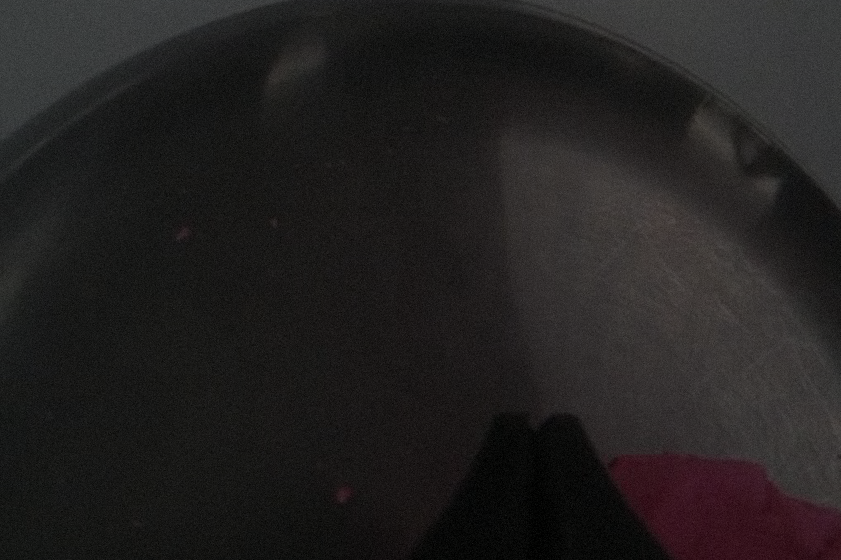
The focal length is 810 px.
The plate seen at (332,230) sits 61 millimetres from the gripper's fingertips.
